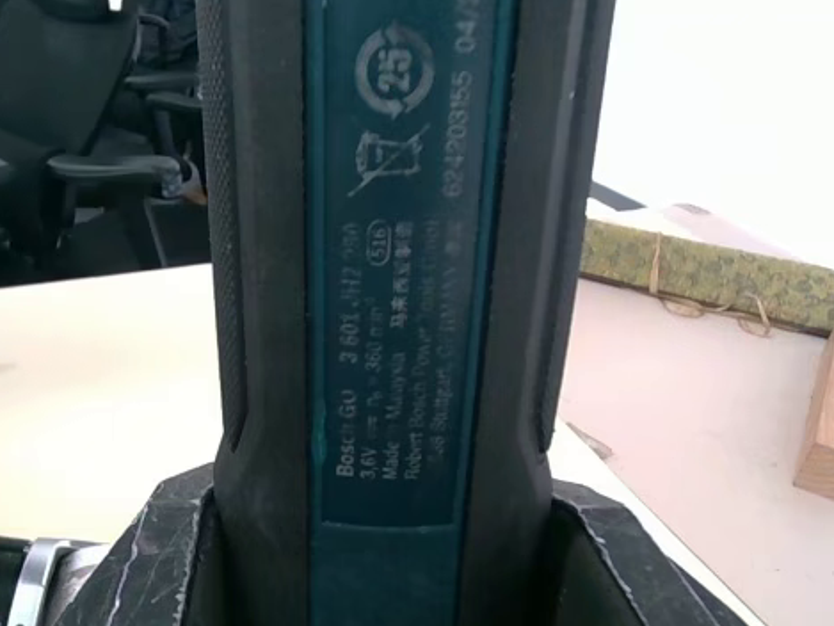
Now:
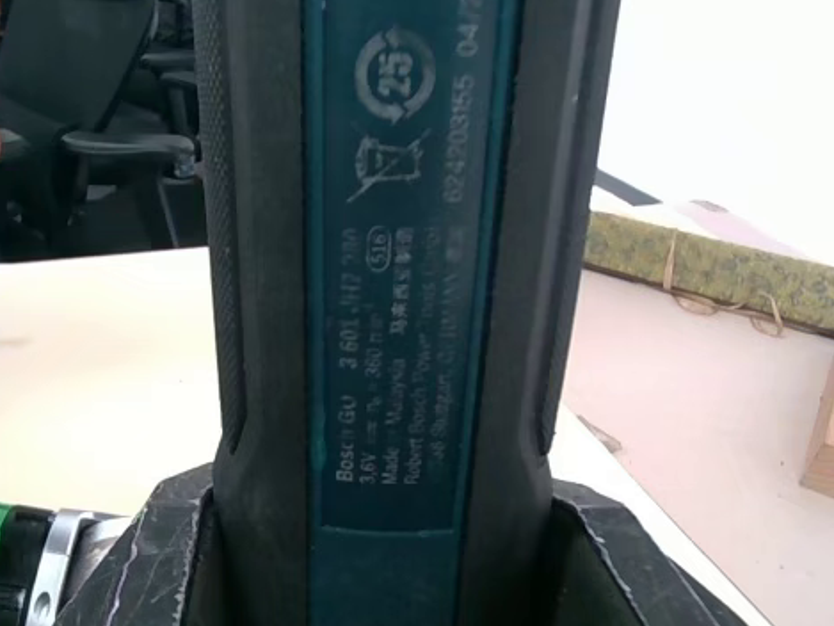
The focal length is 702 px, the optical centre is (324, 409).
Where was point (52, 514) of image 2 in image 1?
[28, 544]
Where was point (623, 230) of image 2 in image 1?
[607, 235]
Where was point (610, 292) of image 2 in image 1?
[597, 297]
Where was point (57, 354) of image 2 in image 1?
[42, 378]
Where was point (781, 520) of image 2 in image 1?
[775, 522]
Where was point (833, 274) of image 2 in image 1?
[817, 273]
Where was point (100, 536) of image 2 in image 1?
[78, 564]
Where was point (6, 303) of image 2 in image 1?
out of view
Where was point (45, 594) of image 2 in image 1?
out of view
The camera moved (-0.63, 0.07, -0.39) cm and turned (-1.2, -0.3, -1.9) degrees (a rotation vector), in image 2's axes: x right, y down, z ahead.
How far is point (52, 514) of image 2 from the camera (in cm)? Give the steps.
Match in image 1: (28, 544)
Lens distortion: small
Corrected for the turn = (28, 544) rotated by (1.2, 0.3, 1.9) degrees = (29, 519)
Shift in x = 29 − 52 = -23 px
Pixels from centre = 29 − 324 = -295 px
Depth = (focal length × move right − pixels from centre × move ahead) / shift = (702 × (-0.63) − (-295) × (-0.39)) / (-23) = (-442.26 − 115.05) / (-23) = -557.31 / (-23) = 24.2 cm
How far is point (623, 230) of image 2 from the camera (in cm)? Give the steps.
Match in image 1: (607, 235)
Lens distortion: small
Corrected for the turn = (607, 235) rotated by (1.2, 0.3, 1.9) degrees = (619, 229)
Shift in x = 619 − 623 = -4 px, too small to triangulate
Estimated depth ≈ 63.6 cm
